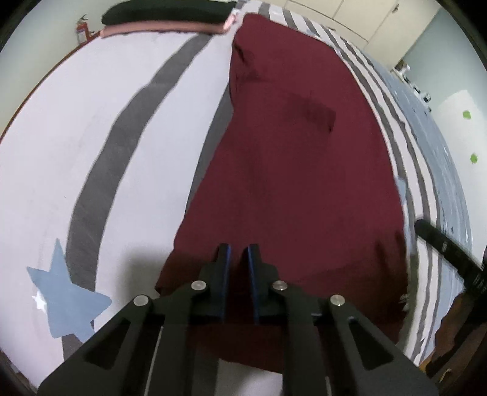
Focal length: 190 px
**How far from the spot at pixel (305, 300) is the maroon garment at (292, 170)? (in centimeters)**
12.5 cm or so.

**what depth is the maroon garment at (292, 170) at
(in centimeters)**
It's 16.9 cm away.

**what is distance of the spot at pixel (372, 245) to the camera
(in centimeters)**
16.1 cm from the camera.

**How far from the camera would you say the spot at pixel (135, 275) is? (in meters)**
I'd estimate 0.112 m.

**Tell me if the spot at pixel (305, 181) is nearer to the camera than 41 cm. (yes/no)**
yes

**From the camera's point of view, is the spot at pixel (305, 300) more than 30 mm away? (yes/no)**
yes

